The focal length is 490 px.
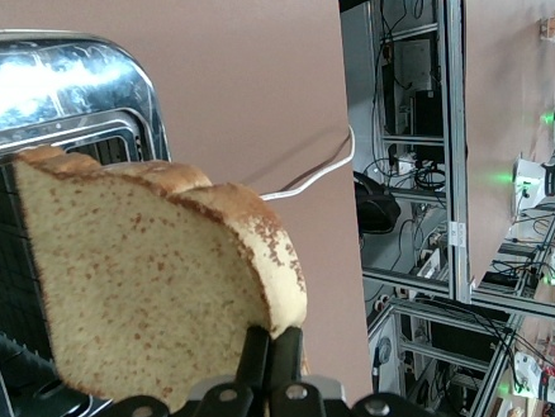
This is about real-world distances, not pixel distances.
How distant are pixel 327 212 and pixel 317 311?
0.521ft

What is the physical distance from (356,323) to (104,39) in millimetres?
758

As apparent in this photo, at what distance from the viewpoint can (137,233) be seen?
0.576ft

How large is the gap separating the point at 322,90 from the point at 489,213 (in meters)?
1.15

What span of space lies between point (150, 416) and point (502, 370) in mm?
2404

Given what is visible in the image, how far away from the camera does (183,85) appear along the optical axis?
20.82 inches

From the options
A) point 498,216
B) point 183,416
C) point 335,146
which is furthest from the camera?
point 498,216

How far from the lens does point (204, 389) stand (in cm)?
13.2

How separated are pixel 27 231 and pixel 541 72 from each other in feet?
8.20

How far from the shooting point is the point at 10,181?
0.25 meters

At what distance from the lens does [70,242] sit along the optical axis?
0.654 ft

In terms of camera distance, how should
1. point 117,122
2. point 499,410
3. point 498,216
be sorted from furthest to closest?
1. point 499,410
2. point 498,216
3. point 117,122

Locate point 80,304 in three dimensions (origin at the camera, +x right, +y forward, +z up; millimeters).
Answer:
(-80, 207, -39)

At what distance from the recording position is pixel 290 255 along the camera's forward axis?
0.15 m

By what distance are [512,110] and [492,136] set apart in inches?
11.62

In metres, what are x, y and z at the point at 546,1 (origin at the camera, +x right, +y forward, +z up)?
(1.259, 2.149, 0.964)

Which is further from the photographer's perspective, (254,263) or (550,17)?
(550,17)

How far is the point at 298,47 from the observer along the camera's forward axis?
67.7 cm

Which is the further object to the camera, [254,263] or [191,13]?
[191,13]

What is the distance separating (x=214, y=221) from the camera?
0.15 meters

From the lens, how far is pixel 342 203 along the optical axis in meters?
0.82

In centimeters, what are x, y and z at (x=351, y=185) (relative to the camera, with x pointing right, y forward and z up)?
(12.8, 83.9, 4.0)
